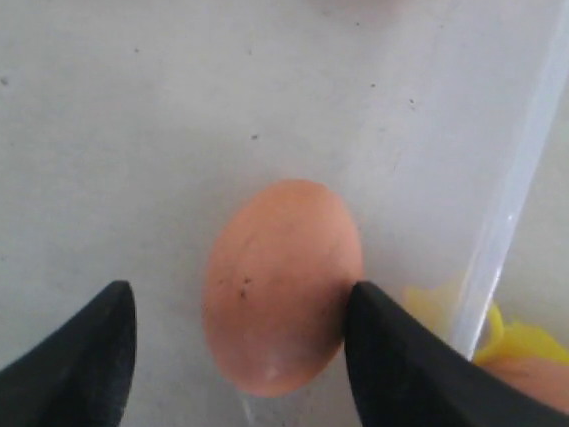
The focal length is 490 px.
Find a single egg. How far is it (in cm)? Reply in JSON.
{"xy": [280, 286], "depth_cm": 11.7}
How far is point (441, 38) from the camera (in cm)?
16.3
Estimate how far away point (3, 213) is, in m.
0.155
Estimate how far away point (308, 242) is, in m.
0.120
